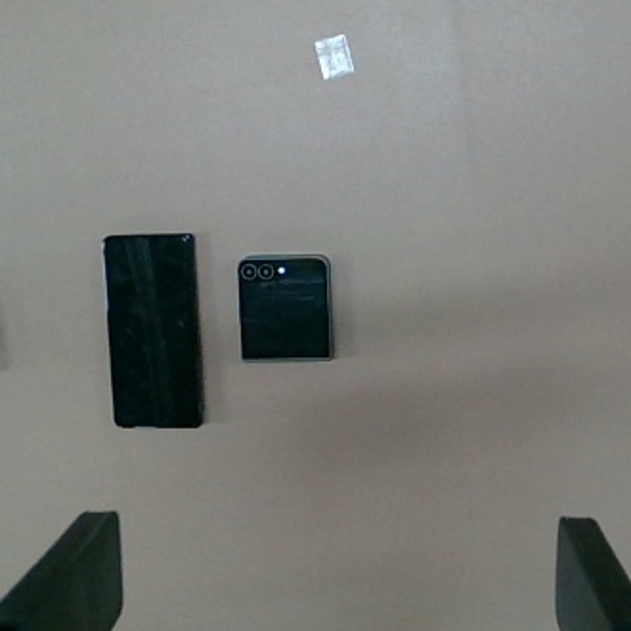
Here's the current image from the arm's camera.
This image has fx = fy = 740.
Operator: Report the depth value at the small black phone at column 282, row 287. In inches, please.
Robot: I'd say 23.1 in.
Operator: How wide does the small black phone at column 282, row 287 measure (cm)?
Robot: About 7.2 cm across.
